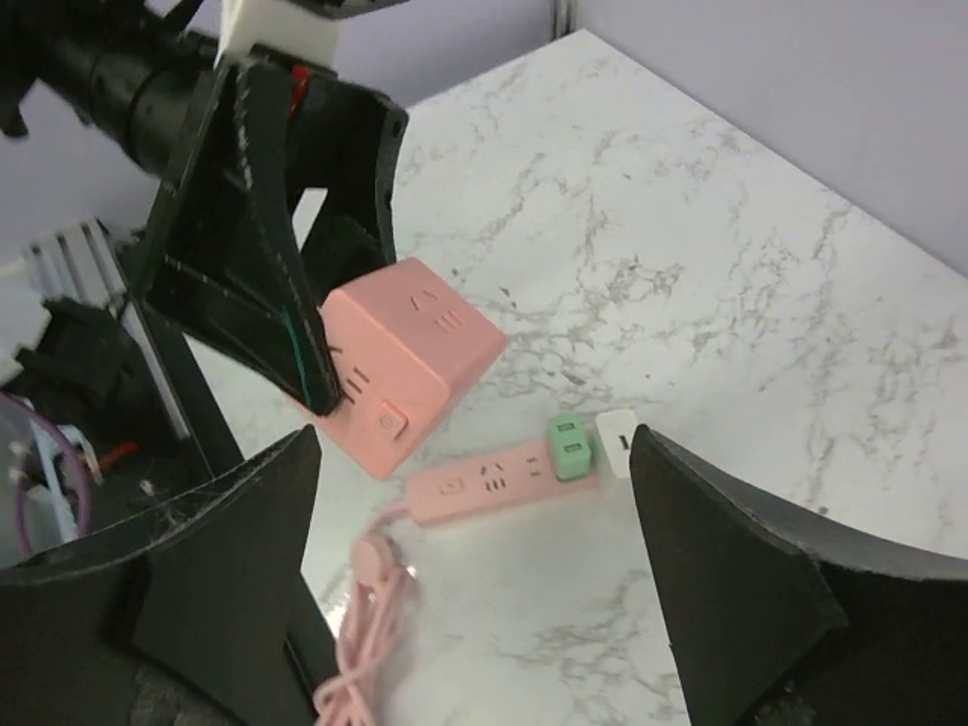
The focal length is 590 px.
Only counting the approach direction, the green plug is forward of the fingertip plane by 16.8 centimeters.
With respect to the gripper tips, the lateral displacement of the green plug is 7.1 centimeters to the right.
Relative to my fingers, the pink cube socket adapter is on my left.
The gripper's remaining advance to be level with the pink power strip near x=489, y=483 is 16.4 centimeters.
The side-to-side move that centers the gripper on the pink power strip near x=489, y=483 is 1.0 centimeters to the right.
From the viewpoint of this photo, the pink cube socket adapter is 21.2 centimeters away.
